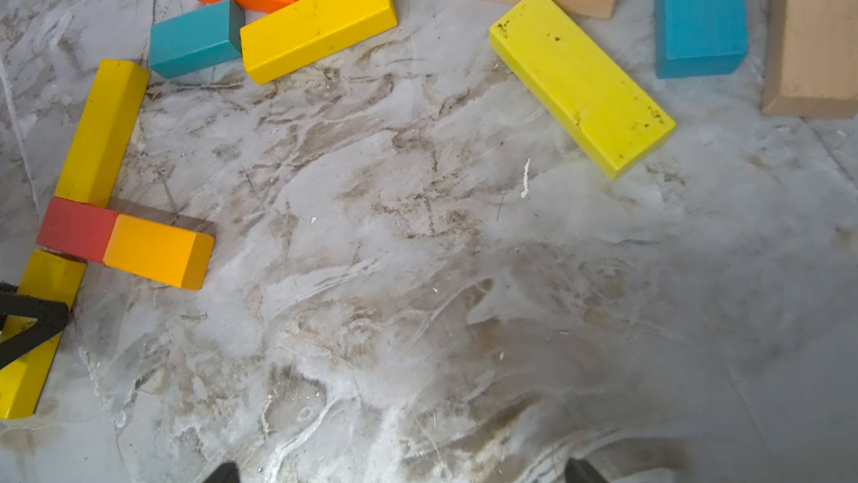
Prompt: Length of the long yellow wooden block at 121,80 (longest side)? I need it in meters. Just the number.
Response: 0.088

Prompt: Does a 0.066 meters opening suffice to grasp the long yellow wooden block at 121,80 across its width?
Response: Yes

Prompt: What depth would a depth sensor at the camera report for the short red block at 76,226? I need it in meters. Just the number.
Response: 0.250

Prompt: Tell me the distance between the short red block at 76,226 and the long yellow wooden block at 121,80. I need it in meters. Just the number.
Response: 0.091

